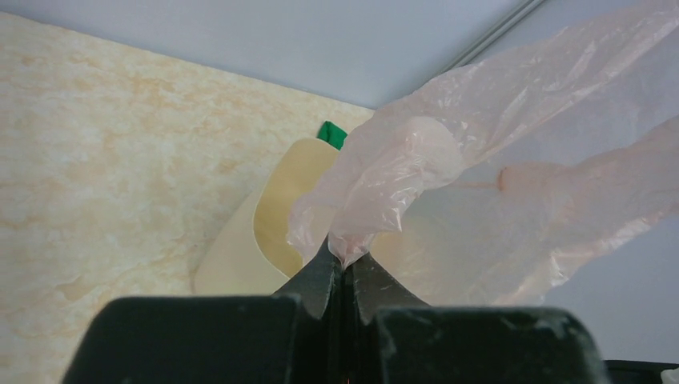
How far away from the viewer does pixel (228, 179) sit?
(1) 1495 mm
(2) 669 mm
(3) 1000 mm
2
Depth-wise, pixel (375, 19) or pixel (173, 118): which comes first?
(1) pixel (375, 19)
(2) pixel (173, 118)
2
Which is closest to the camera between pixel (352, 118) and pixel (618, 346)?
(1) pixel (618, 346)
(2) pixel (352, 118)
1
From where this photo was taken, how far away is pixel (64, 258)?
(1) 262 mm
(2) 461 mm
(3) 808 mm
(4) 1418 mm
2
